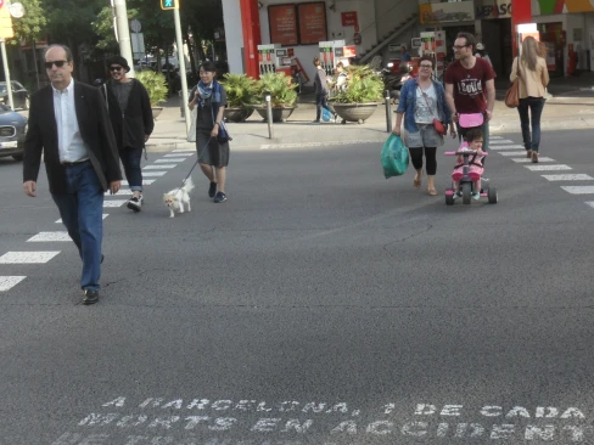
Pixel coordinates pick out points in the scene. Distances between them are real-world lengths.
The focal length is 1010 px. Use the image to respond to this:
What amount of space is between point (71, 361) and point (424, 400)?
241cm

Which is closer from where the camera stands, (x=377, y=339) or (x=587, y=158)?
(x=377, y=339)

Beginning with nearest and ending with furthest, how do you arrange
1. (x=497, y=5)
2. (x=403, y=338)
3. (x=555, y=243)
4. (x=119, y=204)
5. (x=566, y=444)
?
(x=566, y=444) → (x=403, y=338) → (x=555, y=243) → (x=119, y=204) → (x=497, y=5)

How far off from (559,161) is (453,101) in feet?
12.5

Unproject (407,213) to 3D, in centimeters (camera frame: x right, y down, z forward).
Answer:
(117, -10, 1076)

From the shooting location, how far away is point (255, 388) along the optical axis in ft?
18.7

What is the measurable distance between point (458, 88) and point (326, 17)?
30050 millimetres

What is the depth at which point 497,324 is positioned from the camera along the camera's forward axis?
6.52 m

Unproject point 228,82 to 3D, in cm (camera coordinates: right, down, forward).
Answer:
(-174, -357, 2577)

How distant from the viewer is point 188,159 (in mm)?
18118

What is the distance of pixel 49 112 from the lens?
7701mm

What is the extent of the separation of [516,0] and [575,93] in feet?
11.8

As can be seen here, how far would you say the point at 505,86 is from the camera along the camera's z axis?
32.7m

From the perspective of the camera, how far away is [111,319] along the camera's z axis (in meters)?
7.41

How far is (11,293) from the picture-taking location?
27.6 ft

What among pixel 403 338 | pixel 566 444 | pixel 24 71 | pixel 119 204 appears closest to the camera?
pixel 566 444

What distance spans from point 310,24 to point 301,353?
114 ft

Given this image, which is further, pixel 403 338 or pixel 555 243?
pixel 555 243

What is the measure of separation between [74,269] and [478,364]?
181 inches

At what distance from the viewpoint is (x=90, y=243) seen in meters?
7.74

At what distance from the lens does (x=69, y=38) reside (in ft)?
207

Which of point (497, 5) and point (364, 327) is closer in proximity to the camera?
point (364, 327)

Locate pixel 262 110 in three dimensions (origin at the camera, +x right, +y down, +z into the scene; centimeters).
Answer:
(-85, -276, 2487)
